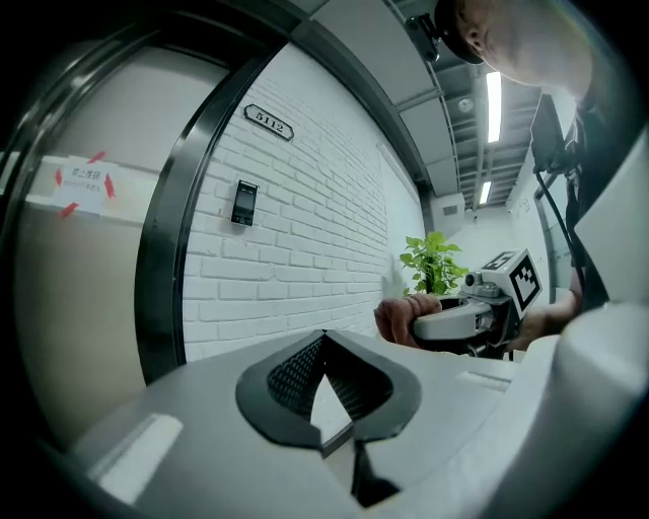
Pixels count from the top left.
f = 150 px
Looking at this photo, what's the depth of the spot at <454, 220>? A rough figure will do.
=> Around 325 cm.
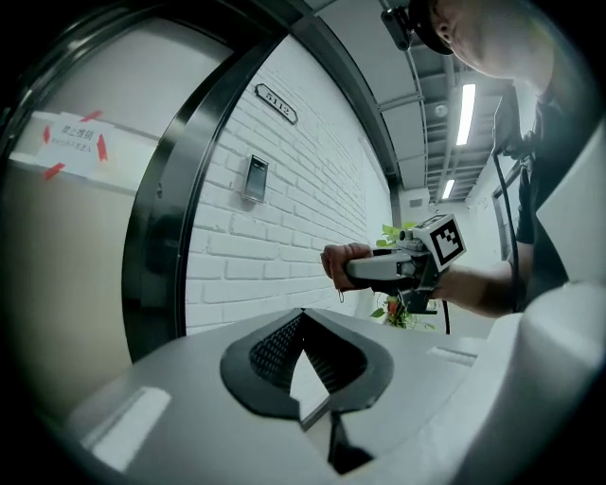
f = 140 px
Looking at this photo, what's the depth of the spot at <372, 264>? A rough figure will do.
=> Around 19 cm.
